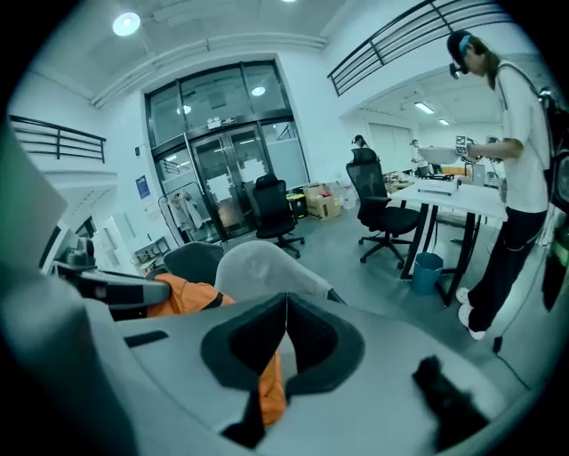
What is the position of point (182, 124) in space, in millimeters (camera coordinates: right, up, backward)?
(-2482, 2462, -2177)

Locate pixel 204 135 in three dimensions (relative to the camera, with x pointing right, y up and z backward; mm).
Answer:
(-1909, 2110, -2382)

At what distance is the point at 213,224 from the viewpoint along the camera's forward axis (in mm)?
2930

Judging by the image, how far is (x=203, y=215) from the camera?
9.158 feet

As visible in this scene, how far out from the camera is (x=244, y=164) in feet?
9.414

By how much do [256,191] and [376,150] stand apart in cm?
402.7

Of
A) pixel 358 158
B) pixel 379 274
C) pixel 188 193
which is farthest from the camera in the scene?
pixel 188 193

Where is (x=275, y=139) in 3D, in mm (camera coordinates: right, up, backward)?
(-332, 2235, -2975)

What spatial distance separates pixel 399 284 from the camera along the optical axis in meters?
0.909

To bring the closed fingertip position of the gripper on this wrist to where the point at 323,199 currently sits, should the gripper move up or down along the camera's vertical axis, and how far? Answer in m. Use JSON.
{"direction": "up", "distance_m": 0.635}

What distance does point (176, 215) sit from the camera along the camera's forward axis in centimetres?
224.1

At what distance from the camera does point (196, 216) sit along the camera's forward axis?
7.983 feet

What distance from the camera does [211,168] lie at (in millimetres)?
2675

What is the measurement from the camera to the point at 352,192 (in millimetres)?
2957

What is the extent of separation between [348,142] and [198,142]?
3.740 metres

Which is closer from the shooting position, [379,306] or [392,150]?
[379,306]

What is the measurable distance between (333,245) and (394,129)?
529.0cm

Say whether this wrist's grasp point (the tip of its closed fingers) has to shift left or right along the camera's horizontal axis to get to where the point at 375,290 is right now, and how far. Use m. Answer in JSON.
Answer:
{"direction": "right", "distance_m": 0.741}

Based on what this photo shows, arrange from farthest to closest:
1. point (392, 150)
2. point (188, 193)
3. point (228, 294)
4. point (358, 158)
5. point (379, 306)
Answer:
point (392, 150)
point (188, 193)
point (358, 158)
point (379, 306)
point (228, 294)

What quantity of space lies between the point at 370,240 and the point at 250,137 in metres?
3.218

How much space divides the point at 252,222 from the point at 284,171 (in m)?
1.484

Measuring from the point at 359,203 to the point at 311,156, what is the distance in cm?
163.6

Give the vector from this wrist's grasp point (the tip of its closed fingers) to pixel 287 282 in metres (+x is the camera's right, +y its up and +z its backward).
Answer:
(0.003, -0.169, -0.427)

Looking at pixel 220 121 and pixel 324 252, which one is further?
pixel 220 121

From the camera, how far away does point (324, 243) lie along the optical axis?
1899mm

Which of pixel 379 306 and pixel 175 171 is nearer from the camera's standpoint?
pixel 379 306

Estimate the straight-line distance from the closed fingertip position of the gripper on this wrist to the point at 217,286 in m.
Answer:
0.480
